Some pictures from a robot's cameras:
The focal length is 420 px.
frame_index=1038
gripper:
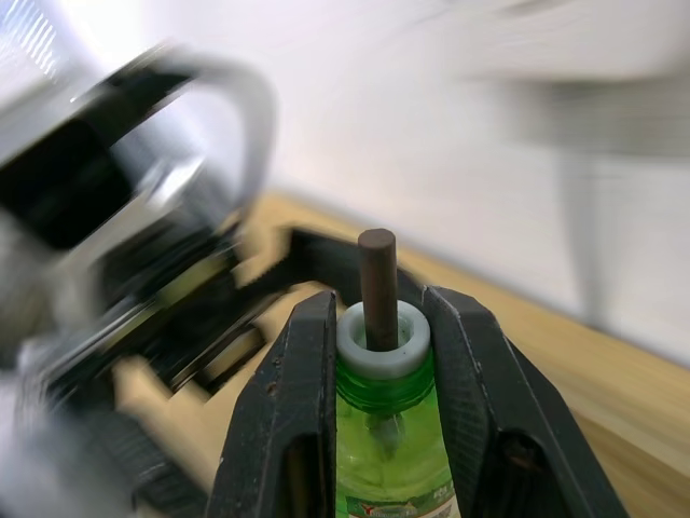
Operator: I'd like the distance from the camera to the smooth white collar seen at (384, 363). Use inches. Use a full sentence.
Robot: Judging by eye, the smooth white collar seen at (384, 363) is 3.2 in from the camera.
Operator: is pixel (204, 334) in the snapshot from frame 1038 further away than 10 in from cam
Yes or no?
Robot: No.
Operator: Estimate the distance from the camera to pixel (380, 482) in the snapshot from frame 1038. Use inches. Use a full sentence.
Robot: The distance between the lens and pixel (380, 482) in the snapshot from frame 1038 is 3.7 in.
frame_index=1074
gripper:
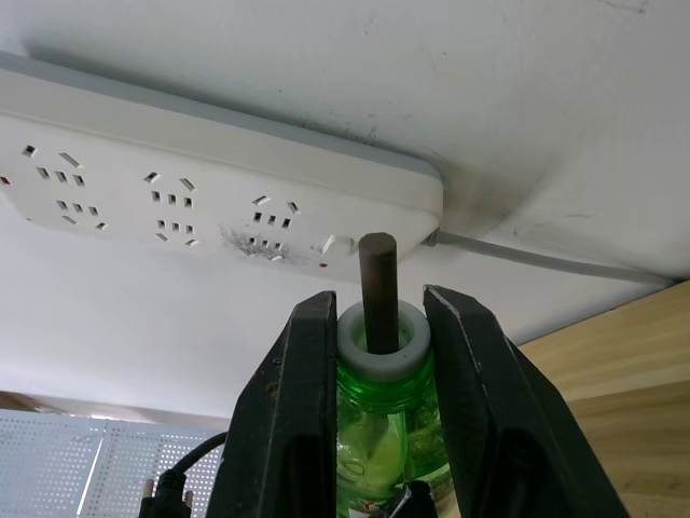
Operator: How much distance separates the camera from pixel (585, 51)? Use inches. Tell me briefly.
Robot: The scene depth at pixel (585, 51) is 5.0 in.
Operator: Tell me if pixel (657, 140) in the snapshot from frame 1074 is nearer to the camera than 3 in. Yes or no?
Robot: No.
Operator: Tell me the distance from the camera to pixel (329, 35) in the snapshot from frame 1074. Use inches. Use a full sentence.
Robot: Pixel (329, 35) in the snapshot from frame 1074 sits 5.1 in from the camera.
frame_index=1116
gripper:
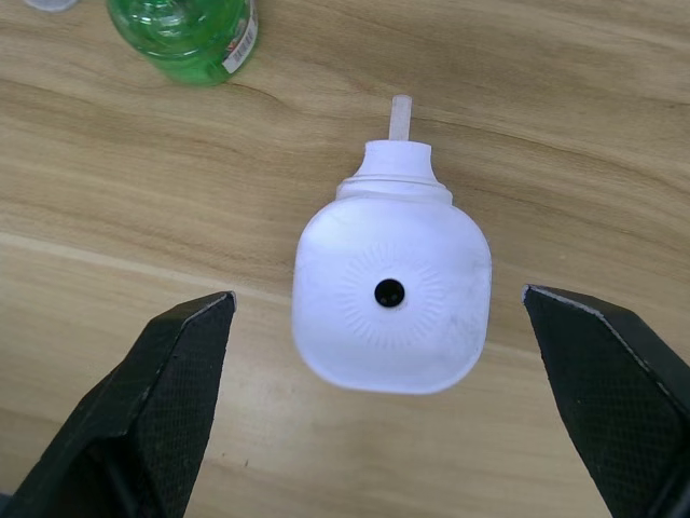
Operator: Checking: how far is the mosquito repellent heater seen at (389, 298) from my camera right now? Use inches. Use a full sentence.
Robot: The distance from the camera to the mosquito repellent heater seen at (389, 298) is 4.2 in.
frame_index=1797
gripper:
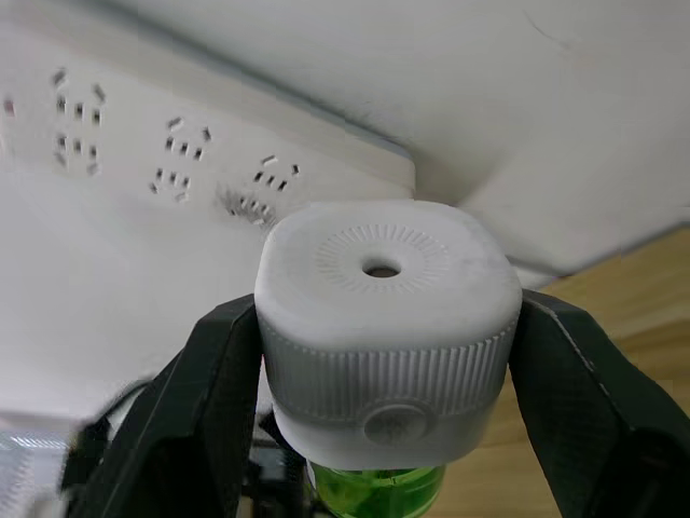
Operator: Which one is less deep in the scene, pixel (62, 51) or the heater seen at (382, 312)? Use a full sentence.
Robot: Of pixel (62, 51) and the heater seen at (382, 312), the one in front from the camera's view is the heater seen at (382, 312).
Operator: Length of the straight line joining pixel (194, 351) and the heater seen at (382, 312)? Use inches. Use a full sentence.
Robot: The 3D distance between pixel (194, 351) and the heater seen at (382, 312) comes to 1.3 in.
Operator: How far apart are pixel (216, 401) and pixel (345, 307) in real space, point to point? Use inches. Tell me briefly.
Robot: Between pixel (216, 401) and pixel (345, 307), the distance is 1.1 in.
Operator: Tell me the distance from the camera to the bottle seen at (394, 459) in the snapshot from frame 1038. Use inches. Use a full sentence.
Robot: Judging by eye, the bottle seen at (394, 459) in the snapshot from frame 1038 is 3.6 in from the camera.
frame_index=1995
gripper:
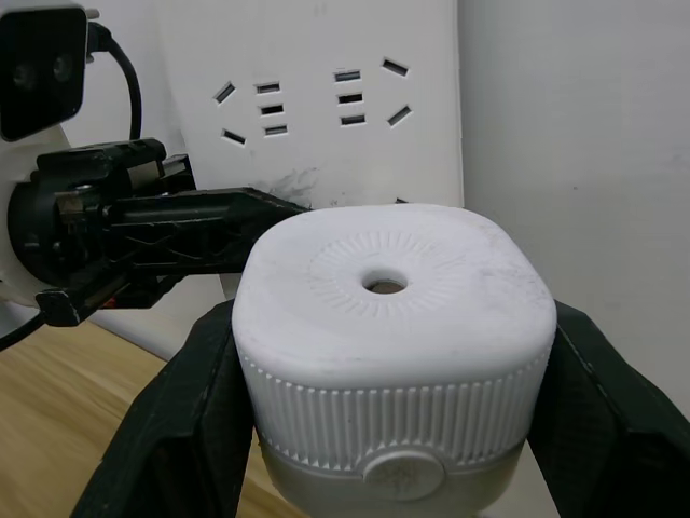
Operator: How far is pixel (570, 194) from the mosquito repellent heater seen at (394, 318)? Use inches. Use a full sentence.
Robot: The segment joining pixel (570, 194) and the mosquito repellent heater seen at (394, 318) has a length of 6.2 in.
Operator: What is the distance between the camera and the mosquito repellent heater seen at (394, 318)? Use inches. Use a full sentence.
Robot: The camera is separated from the mosquito repellent heater seen at (394, 318) by 2.7 in.
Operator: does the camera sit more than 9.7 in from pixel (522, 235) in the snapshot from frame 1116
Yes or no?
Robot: No.
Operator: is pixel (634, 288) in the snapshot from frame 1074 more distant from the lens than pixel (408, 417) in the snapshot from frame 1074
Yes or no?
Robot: Yes.
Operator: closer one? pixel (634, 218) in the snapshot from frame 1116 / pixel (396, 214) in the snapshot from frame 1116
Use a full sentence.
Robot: From the camera's viewpoint, the closer of pixel (634, 218) in the snapshot from frame 1116 and pixel (396, 214) in the snapshot from frame 1116 is pixel (396, 214) in the snapshot from frame 1116.
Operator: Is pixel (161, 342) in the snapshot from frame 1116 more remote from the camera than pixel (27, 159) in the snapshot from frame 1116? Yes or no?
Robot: No.
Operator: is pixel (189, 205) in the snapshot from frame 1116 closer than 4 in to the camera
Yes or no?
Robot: No.
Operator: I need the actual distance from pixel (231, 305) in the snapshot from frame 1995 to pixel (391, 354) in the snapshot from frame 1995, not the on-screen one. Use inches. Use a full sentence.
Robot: Pixel (391, 354) in the snapshot from frame 1995 lies at a distance from pixel (231, 305) in the snapshot from frame 1995 of about 1.6 in.
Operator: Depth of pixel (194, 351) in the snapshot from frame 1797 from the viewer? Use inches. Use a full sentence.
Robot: Pixel (194, 351) in the snapshot from frame 1797 is at a depth of 2.8 in.
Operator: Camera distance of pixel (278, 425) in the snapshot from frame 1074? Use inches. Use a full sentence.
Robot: The scene depth at pixel (278, 425) in the snapshot from frame 1074 is 2.4 in.
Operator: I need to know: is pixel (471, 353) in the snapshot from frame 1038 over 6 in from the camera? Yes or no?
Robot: No.
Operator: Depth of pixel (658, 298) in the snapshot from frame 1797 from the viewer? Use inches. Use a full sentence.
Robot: The depth of pixel (658, 298) in the snapshot from frame 1797 is 10.6 in.
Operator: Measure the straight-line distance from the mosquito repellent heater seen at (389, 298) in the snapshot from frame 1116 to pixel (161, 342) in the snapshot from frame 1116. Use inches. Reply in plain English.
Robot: Straight-line distance, the mosquito repellent heater seen at (389, 298) in the snapshot from frame 1116 to pixel (161, 342) in the snapshot from frame 1116: 2.2 in.
